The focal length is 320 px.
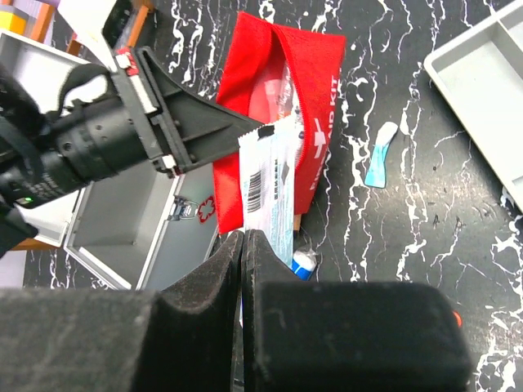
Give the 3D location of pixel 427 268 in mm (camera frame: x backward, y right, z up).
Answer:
(-341, 176, -74)

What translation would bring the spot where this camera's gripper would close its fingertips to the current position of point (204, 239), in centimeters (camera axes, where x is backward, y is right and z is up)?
(-29.2, -7.1, -3.8)

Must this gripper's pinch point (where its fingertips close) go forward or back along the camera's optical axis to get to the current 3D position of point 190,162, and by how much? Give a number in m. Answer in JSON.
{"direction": "forward", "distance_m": 0.102}

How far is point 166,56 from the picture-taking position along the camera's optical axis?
55.4cm

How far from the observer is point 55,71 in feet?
1.470

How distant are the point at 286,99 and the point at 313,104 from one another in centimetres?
2.4

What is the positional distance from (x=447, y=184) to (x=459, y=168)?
0.068 feet

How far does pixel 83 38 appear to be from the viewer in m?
0.231

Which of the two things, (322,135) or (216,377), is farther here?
(322,135)

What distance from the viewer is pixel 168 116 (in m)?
0.246

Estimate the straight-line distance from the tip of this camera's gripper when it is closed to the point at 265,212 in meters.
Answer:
0.015

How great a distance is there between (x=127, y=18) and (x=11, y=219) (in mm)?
180

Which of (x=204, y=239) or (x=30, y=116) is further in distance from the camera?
(x=204, y=239)

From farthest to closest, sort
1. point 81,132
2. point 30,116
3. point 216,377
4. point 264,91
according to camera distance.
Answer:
point 264,91 → point 81,132 → point 30,116 → point 216,377

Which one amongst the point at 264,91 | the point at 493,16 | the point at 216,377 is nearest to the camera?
the point at 216,377

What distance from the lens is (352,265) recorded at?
37.7 centimetres

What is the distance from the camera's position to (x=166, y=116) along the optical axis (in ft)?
0.804

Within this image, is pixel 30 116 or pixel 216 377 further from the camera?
pixel 30 116

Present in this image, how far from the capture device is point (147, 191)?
0.530m

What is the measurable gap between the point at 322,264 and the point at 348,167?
12.2 centimetres

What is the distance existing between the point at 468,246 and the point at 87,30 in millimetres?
389

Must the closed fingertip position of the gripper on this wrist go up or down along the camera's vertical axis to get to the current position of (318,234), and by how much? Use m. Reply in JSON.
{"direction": "down", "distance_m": 0.028}

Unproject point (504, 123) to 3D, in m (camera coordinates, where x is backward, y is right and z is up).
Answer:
(-0.320, 0.244, 0.076)

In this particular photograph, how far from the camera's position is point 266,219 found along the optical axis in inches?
6.07

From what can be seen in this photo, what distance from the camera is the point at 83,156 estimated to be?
23.7cm

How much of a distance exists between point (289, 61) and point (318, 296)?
24.5 centimetres

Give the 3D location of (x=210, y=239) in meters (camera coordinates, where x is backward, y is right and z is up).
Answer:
(-0.453, -0.073, -0.056)
